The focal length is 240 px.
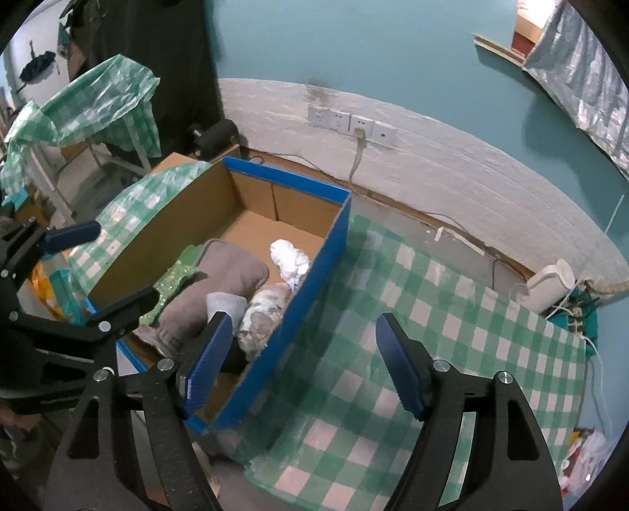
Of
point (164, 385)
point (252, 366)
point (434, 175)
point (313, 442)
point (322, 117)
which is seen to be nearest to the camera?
point (164, 385)

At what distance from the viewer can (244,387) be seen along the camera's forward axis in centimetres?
18.4

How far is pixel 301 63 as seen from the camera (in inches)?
26.04

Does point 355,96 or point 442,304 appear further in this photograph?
point 355,96

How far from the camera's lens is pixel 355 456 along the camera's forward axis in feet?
0.691

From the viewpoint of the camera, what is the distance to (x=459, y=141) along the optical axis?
586 mm

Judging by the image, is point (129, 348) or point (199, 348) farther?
point (129, 348)

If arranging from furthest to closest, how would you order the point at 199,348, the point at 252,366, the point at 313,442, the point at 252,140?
the point at 252,140, the point at 313,442, the point at 252,366, the point at 199,348

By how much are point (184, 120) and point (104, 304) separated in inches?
37.64

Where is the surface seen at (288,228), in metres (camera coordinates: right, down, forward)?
(-0.026, -0.044, 0.407)

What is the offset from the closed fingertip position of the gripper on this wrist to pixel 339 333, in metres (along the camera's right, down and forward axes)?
(0.042, 0.061, 0.156)

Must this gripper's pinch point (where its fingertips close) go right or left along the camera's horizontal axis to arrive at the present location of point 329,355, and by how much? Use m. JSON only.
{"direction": "right", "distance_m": 0.029}

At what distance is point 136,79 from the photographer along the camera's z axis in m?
0.410

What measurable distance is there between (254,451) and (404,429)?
0.615ft

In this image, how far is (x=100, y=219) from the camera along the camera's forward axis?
0.420 metres

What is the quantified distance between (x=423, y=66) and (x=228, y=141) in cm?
87.1

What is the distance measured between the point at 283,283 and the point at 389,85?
68.1 cm

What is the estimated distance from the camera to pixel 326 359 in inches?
10.58

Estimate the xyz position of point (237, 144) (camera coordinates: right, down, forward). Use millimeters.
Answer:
(-323, -534, 1063)

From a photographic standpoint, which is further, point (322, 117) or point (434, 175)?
point (322, 117)

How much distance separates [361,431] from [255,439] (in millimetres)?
127

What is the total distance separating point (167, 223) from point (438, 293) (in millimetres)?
416

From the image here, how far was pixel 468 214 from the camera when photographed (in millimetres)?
751

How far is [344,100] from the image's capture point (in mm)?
707

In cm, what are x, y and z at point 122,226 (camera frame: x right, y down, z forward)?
(-40.5, -6.3, 42.8)

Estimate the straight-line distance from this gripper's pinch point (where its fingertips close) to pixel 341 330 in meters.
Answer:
0.175

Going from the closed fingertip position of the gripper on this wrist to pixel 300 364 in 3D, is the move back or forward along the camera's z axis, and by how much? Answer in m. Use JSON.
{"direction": "forward", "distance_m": 0.146}
